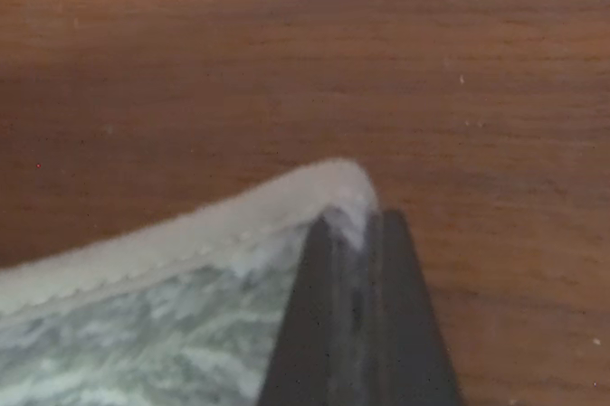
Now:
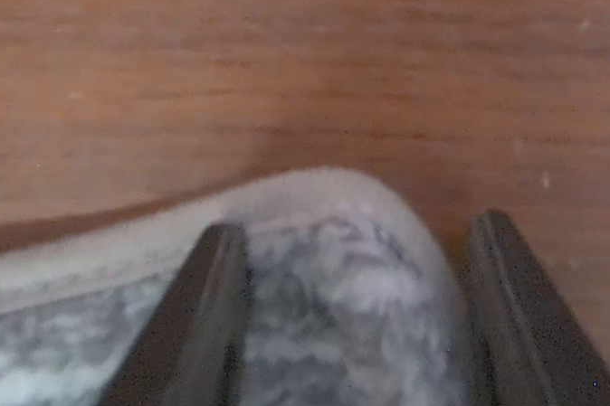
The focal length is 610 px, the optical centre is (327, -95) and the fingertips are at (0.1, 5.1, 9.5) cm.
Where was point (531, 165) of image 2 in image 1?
[453, 72]
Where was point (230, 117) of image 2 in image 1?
[292, 52]
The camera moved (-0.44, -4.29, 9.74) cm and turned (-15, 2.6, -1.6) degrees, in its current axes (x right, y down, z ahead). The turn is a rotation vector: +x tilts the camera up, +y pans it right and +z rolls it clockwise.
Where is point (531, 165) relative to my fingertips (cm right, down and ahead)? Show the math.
Same point in image 1: (453, 72)
Lens distortion: small
Without the rotation = (453, 72) rotated by (15, -2.6, 1.6) degrees = (418, -89)
Shift in y = -89 - 165 = -254 px
Pixels from centre = -89 - (-95) = 6 px
Depth = (focal length * move down - pixels from centre * move ahead) / shift = (610 * (-4.29) - 6 * 9.74) / (-254) = (-2616.9 - 58.44) / (-254) = -2675.34 / (-254) = 10.5 cm
Right of the camera ≈ 3.5 cm
Down from the camera ≈ 4.2 cm
Offset = (right, down, depth) - fingertips = (3.5, 4.2, 10.5) - (0.1, 5.1, 9.5) = (3.4, -0.9, 1.0) cm
Would closing now pinch that exact spot? maybe
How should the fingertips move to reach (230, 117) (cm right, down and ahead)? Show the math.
Same point in image 1: (292, 52)
Lens distortion: small
Without the rotation = (292, 52) rotated by (15, -2.6, 1.6) degrees = (264, -112)
Shift in y = -112 - 117 = -229 px
Pixels from centre = -112 - (-95) = -17 px
Depth = (focal length * move down - pixels from centre * move ahead) / shift = (610 * (-4.29) - (-17) * 9.74) / (-229) = (-2616.9 - (-165.58)) / (-229) = -2451.32 / (-229) = 10.7 cm
Right of the camera ≈ -1.7 cm
Down from the camera ≈ 3.5 cm
Offset = (right, down, depth) - fingertips = (-1.7, 3.5, 10.7) - (0.1, 5.1, 9.5) = (-1.8, -1.6, 1.2) cm
Would closing now pinch that exact spot? no
